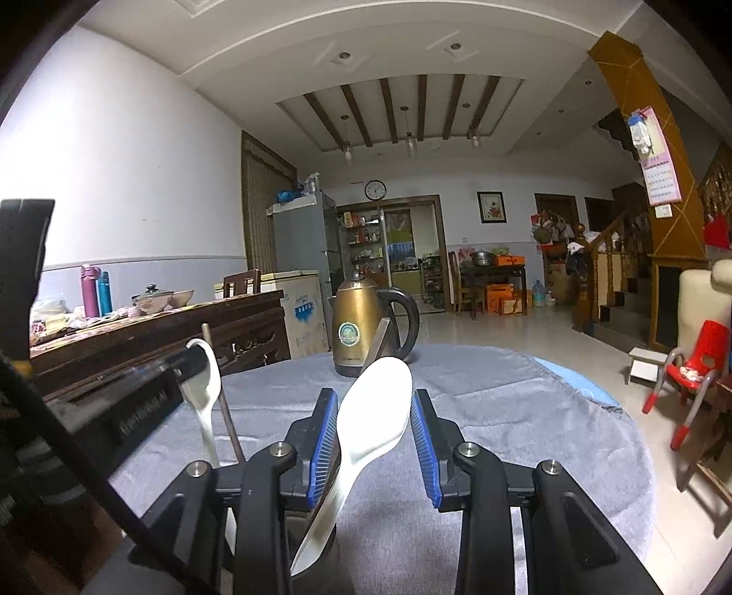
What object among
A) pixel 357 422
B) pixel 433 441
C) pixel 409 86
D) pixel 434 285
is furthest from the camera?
pixel 434 285

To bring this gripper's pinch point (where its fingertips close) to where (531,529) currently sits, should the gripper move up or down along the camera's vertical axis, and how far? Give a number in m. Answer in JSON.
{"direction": "down", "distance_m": 0.023}

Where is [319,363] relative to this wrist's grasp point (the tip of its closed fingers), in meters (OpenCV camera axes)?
(-0.136, 0.070, 0.602)

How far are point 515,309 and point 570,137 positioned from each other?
3.224 metres

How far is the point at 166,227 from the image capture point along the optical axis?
4.792 ft

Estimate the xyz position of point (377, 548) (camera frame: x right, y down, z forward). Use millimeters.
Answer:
(6, 196, 187)

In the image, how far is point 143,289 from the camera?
128.1 centimetres

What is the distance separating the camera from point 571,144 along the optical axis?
3.282 metres

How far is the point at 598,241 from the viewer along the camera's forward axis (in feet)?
7.301

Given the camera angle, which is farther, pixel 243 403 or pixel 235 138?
pixel 235 138

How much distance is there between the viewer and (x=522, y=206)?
415.5cm

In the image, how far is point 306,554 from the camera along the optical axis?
9.5cm

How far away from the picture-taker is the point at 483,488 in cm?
6.1

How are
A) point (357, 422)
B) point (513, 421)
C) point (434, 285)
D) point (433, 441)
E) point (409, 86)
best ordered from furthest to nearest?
point (434, 285), point (409, 86), point (513, 421), point (357, 422), point (433, 441)

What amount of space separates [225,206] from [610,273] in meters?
4.025

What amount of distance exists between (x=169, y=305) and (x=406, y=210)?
14.995ft

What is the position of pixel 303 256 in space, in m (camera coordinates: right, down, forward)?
(-0.756, -0.736, 3.026)

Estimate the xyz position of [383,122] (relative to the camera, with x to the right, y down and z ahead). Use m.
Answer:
(0.168, -2.604, 2.991)

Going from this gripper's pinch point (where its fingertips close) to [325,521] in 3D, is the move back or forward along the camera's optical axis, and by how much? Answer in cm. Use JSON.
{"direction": "back", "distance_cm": 2.9}

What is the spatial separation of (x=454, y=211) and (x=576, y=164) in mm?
2860

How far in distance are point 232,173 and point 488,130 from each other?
347.6cm

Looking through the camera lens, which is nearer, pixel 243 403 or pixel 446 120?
pixel 243 403

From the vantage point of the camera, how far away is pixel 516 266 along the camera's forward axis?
12.085ft

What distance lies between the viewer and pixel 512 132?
9.989 feet

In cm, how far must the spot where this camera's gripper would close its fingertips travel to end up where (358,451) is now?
2.7

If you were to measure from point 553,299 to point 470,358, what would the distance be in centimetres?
446.2
